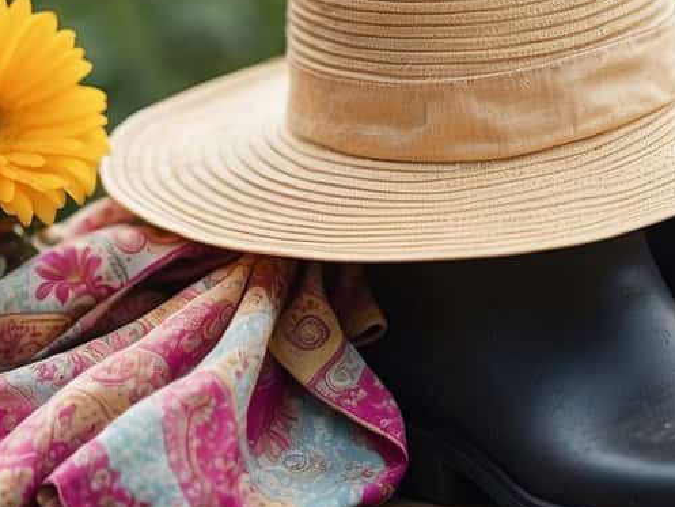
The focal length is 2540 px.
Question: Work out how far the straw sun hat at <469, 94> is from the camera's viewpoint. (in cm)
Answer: It's about 130.1 centimeters away.

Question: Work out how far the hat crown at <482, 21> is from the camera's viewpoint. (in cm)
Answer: It's about 129.0 centimeters away.

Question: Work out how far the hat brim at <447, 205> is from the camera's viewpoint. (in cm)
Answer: It's about 129.2 centimeters away.

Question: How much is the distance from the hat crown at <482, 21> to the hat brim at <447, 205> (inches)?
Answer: Somewhere around 3.7 inches.

